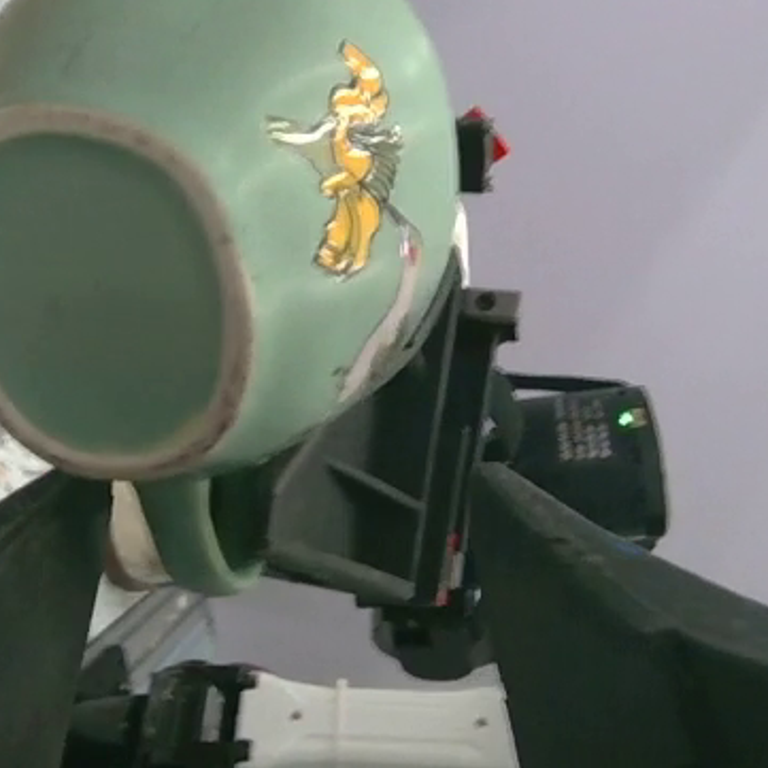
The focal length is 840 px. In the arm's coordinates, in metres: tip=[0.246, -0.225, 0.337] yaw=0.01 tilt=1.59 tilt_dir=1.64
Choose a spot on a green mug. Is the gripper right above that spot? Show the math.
Green mug: at (194, 188)
Going straight down, the gripper lands at: (226, 487)
Gap right in the picture ≈ -0.067 m
Gap up in the picture ≈ -0.011 m (measured parallel to the ground, though from here the point appears above the landing spot)
Picture right, in the arm's axes = (cos(yaw), sin(yaw)) = (cos(0.01), sin(0.01)) = (1.000, 0.010)
Picture up, in the arm's axes = (-sin(yaw), cos(yaw)) = (-0.010, 1.000)
Move = gap right · picture right + gap up · picture up = -0.067 · (1.000, 0.010) + (-0.011) · (-0.010, 1.000) = (-0.067, -0.012) m
Goal = tip + move = (0.246, -0.225) + (-0.067, -0.012) = (0.179, -0.237) m
Distance to move = √((-0.067)² + (-0.012)²) = 0.068 m
Lined up (within 0.02 m)? 0.068 ≥ 0.02, so no
